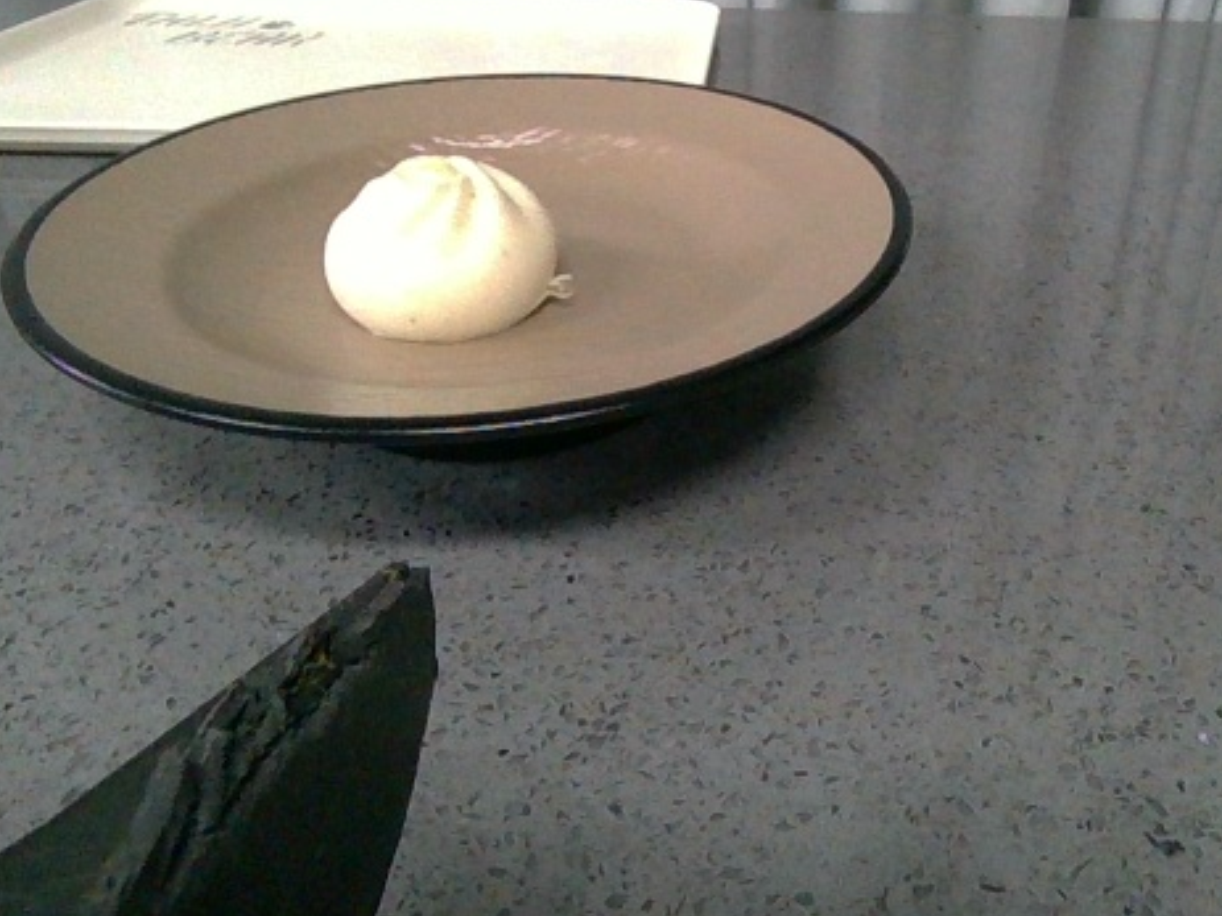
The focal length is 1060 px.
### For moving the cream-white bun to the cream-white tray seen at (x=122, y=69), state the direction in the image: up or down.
Up

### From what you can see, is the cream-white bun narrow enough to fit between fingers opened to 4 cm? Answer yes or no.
No

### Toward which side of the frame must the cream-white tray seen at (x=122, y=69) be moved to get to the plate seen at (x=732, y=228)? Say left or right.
Right

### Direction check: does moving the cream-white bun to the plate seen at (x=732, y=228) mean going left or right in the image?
Right

